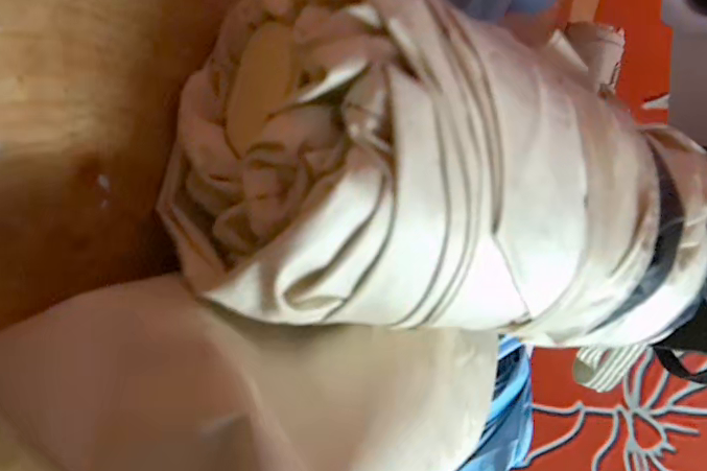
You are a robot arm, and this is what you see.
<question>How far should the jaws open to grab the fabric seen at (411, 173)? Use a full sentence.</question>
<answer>A gripper closing on the fabric seen at (411, 173) needs an opening of about 0.057 m.</answer>
